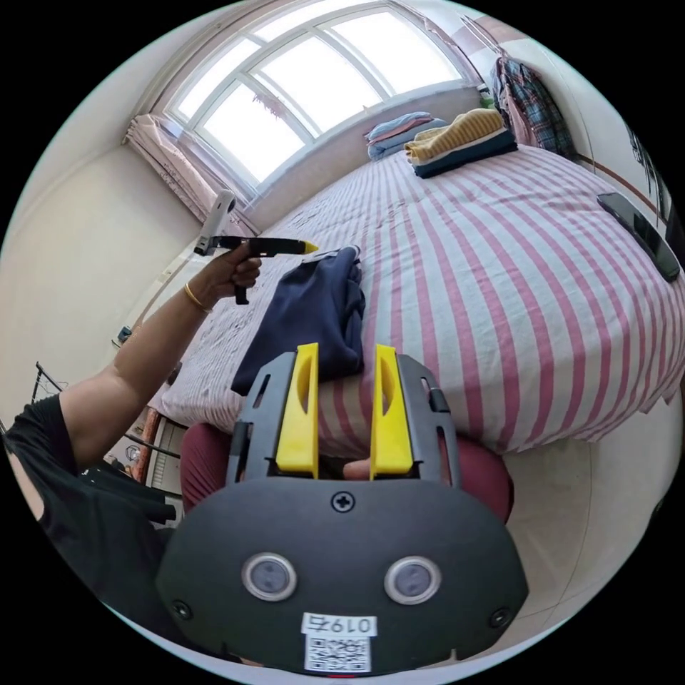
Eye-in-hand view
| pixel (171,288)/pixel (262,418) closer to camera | pixel (262,418) |
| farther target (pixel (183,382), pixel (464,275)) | pixel (183,382) |
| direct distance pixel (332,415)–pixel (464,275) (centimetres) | 24 |
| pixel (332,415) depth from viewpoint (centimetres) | 25 |
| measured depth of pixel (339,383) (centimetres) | 25 |
